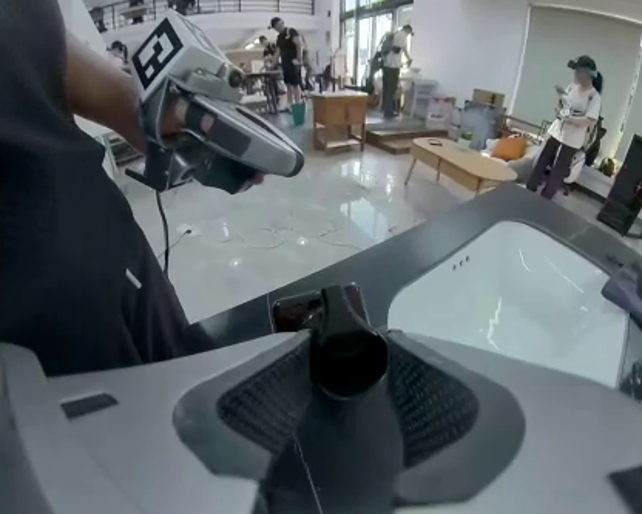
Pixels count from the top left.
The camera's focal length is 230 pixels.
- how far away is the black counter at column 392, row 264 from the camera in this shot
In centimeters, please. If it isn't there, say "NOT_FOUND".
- About 32 centimeters.
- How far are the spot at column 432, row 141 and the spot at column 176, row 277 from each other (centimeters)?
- About 232 centimeters.
